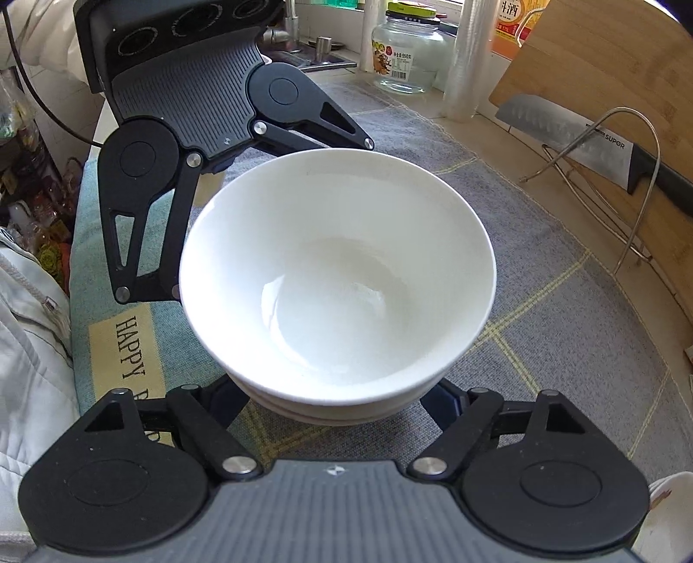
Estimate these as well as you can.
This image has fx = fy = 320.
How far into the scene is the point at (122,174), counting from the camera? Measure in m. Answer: Maybe 0.114 metres.
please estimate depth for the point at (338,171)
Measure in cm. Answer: The depth is 12.8 centimetres.
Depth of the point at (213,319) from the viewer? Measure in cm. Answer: Roughly 9.8 centimetres from the viewpoint.
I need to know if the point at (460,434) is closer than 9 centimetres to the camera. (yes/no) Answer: Yes
